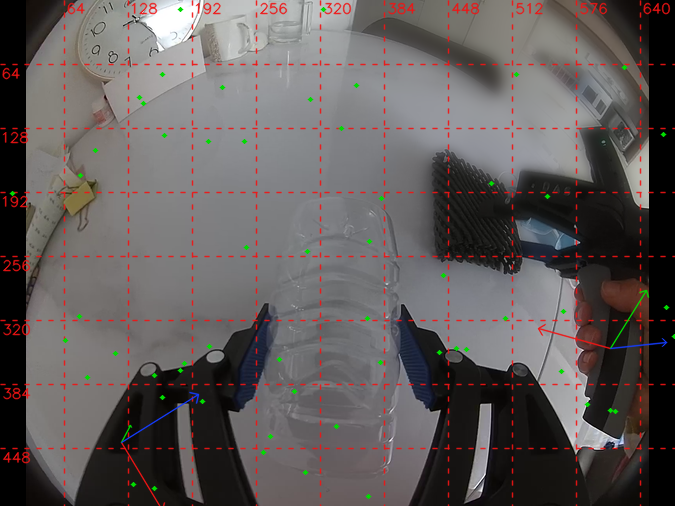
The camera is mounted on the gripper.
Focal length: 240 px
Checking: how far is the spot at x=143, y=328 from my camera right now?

5.3 inches

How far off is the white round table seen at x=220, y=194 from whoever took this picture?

7.5 inches

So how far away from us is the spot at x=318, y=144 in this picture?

9.0 inches

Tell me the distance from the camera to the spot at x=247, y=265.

6.6 inches

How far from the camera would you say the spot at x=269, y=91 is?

10.7 inches

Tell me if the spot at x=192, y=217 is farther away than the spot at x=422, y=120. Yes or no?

no

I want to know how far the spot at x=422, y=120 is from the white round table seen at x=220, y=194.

10.9 inches

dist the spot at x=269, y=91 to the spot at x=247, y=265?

10.3 inches

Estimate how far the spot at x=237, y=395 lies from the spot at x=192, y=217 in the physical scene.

6.5 inches

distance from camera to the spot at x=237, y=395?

2.5 inches

